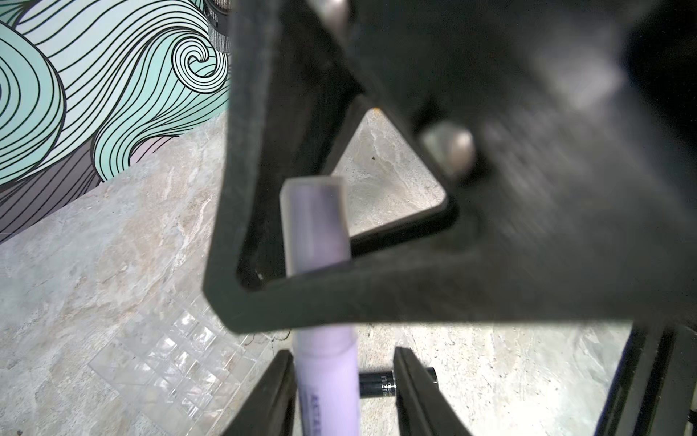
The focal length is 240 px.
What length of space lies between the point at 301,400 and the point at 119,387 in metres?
0.325

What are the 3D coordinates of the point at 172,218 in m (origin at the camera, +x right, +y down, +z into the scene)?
(-0.269, -0.005, 0.383)

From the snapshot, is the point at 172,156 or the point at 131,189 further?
the point at 172,156

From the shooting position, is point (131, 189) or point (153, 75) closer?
point (131, 189)

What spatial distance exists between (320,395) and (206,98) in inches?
24.72

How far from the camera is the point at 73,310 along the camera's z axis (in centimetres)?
31.6

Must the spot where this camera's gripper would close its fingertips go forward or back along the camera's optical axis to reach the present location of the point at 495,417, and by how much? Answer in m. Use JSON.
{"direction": "forward", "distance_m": 0.122}

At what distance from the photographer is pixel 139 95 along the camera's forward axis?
454 mm

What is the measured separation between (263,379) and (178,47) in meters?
0.603

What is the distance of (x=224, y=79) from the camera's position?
544 millimetres

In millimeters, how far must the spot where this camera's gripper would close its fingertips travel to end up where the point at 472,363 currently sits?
208

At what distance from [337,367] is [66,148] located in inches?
24.05

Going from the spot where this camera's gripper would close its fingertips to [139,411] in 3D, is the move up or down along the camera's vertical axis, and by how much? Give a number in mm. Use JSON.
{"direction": "down", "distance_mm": 130}

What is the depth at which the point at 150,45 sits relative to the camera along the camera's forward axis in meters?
0.435

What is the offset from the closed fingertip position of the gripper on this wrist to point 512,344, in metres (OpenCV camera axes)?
(0.169, 0.065, 0.150)

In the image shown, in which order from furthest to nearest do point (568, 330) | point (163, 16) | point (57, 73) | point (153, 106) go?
point (153, 106)
point (163, 16)
point (57, 73)
point (568, 330)

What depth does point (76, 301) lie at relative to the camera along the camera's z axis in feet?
1.059

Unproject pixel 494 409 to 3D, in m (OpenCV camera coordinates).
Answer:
(0.137, 0.158, 0.220)

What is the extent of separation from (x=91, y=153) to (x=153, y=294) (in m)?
0.321

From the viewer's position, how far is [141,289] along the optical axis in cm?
32.2

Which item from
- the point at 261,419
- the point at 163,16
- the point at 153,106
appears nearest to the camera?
the point at 261,419

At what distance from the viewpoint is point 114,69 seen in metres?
0.417

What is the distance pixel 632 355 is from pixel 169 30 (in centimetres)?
77.2

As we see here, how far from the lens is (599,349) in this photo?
23.7cm

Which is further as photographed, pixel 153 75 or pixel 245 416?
pixel 153 75

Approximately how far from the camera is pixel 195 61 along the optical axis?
49.2 cm

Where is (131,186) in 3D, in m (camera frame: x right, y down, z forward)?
(-0.376, -0.060, 0.432)
